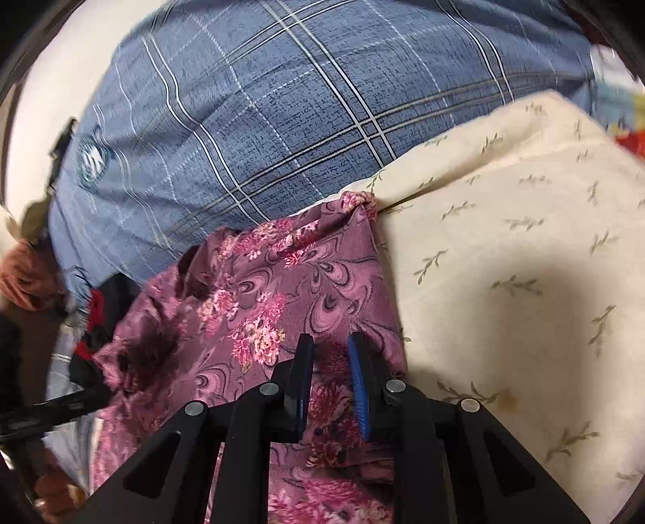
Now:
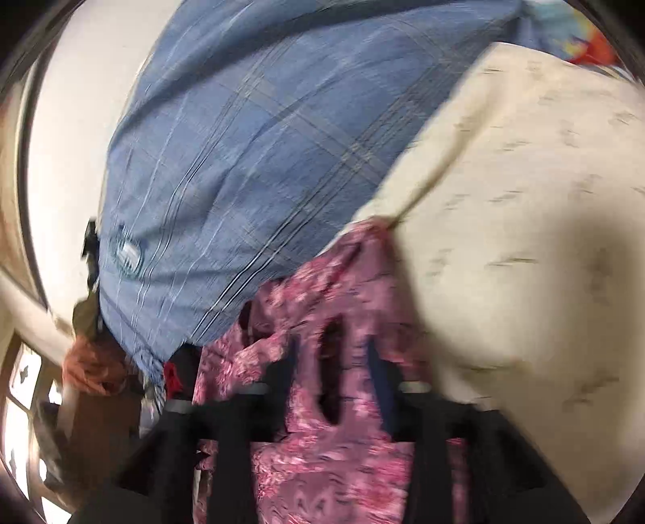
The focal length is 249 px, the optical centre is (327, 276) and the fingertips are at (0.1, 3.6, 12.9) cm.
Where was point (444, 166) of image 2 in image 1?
[457, 174]
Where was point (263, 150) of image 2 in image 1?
[275, 85]
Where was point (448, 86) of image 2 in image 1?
[491, 105]
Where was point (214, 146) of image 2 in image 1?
[227, 66]
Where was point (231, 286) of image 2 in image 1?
[184, 223]
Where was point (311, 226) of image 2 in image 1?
[292, 183]
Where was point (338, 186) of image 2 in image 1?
[339, 151]
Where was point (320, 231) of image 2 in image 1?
[300, 193]
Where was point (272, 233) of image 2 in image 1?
[248, 177]
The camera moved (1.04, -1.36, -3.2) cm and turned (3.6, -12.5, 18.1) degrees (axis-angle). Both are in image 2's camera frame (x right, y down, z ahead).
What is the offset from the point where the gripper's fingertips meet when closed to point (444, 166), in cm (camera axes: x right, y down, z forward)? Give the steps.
Same point in image 1: (457, 174)
Lens distortion: significant, but it mostly cancels in the depth
Corrected for the turn = (457, 174) rotated by (-3.6, 12.5, -18.1) degrees = (487, 132)
Disparity in x = 487 - 444 = 43 px
Pixels from centre = 487 - 327 = 160 px
Depth = (focal length * move right - pixels from centre * move ahead) / disparity = (249 * 1.04 - 160 * (-3.2)) / 43 = (258.96 - (-512)) / 43 = 770.96 / 43 = 17.9 cm
Right of the camera: about 9.9 cm
Down from the camera: about -9.3 cm
Offset = (right, down, depth) - fingertips = (9.9, -9.3, 17.9) - (0.1, 3.6, 12.9) = (9.8, -12.9, 5.0) cm
Between the fingers? no
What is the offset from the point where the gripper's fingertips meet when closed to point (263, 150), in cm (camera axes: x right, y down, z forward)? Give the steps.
Same point in image 1: (275, 85)
Lens distortion: too large to triangulate
Depth by eye: about 22.7 cm
Right of the camera: about -6.7 cm
Down from the camera: about -13.0 cm
Offset = (right, down, depth) - fingertips = (-6.7, -13.0, 22.7) - (0.1, 3.6, 12.9) = (-6.8, -16.6, 9.8) cm
Between the fingers? no
